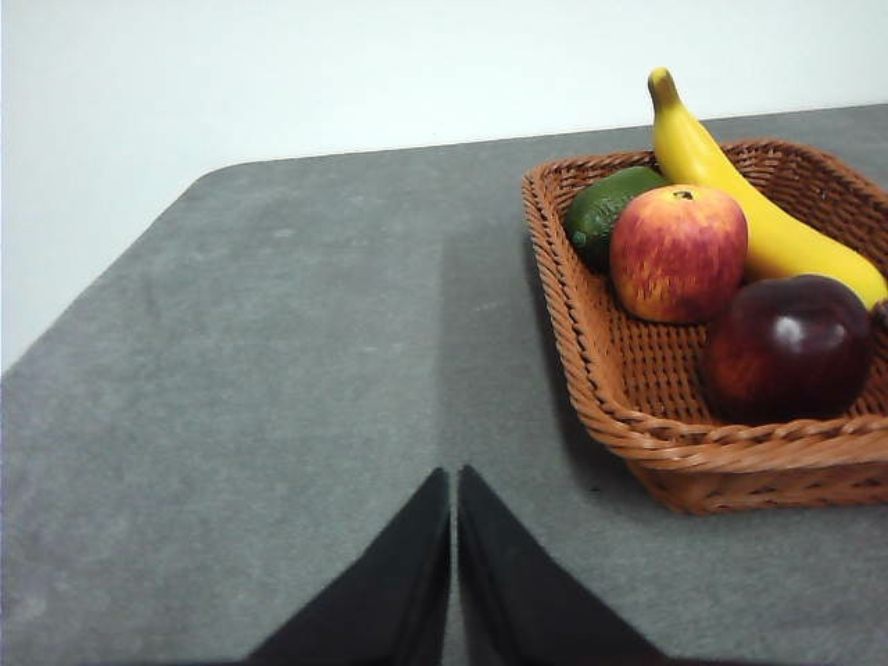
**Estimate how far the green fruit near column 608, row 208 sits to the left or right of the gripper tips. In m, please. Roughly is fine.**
It's 0.09 m to the right.

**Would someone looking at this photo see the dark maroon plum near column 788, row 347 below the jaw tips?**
No.

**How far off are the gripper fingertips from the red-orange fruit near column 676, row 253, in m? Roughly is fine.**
Looks like 0.23 m.

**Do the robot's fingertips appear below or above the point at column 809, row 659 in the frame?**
The robot's fingertips appear above the point at column 809, row 659 in the frame.

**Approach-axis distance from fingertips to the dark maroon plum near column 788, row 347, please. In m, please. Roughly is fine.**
Looks like 0.12 m.

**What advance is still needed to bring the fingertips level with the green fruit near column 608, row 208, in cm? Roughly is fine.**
That'd be 27 cm.

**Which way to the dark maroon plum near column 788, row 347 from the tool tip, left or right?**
Right, no doubt.

